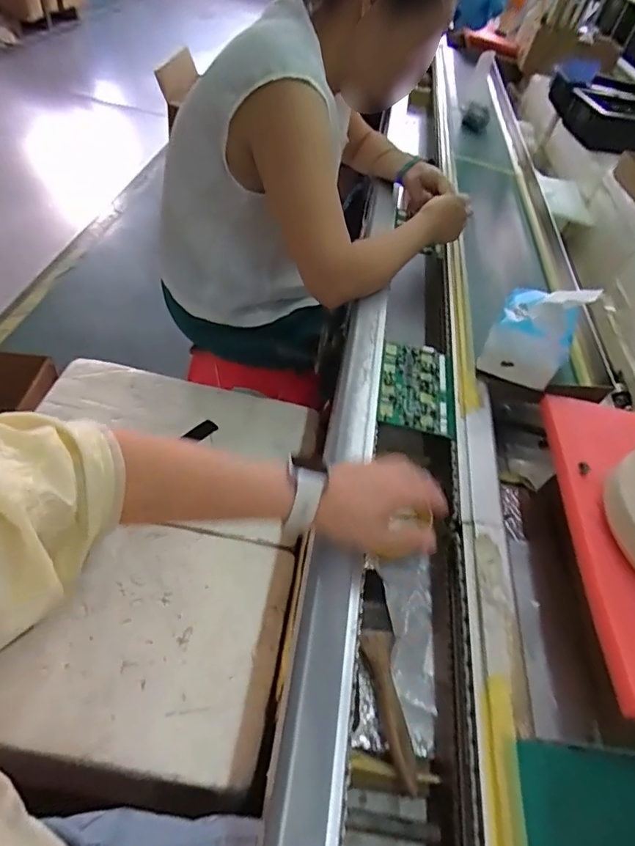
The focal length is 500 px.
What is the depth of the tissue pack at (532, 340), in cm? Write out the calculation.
Opposite edges: (580, 289), (528, 389)
Real size ≈ 15.0 cm
Size in pixels = √((580 − 528)² + (389 − 289)²) = 113 px
Depth = focal length × real size ÷ size in pixels = 500 × 15.0 ÷ 113 = 66.4 cm
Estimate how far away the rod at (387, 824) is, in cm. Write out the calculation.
Opposite edges: (346, 817), (440, 836)
Real size ≈ 7.8 cm
Size in pixels = √((440 − 346)² + (836 − 817)²) = 96 px
Depth = focal length × real size ÷ size in pixels = 500 × 7.8 ÷ 96 = 40.6 cm
